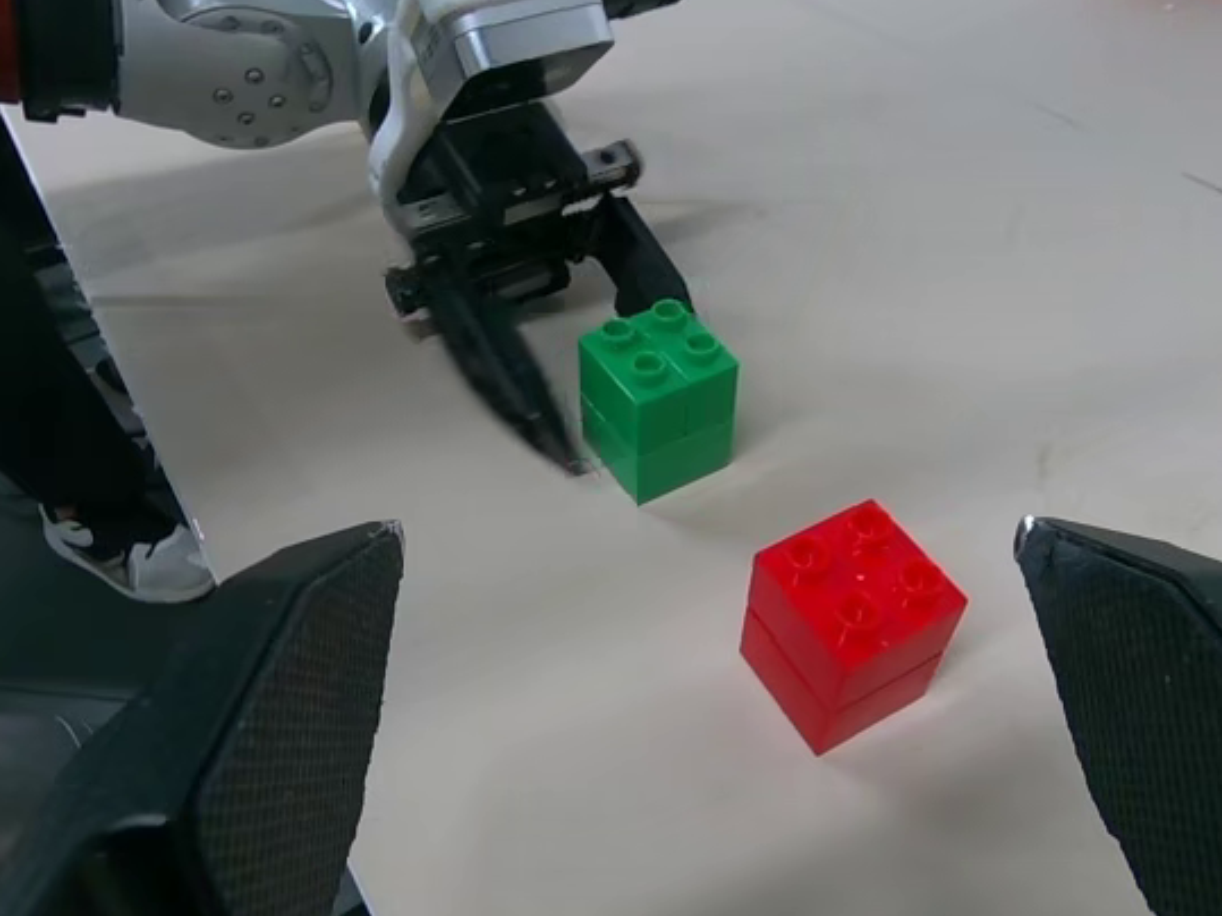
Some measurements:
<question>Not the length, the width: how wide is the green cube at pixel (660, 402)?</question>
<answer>roughly 0.047 m</answer>
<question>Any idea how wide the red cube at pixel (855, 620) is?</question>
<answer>roughly 0.046 m</answer>
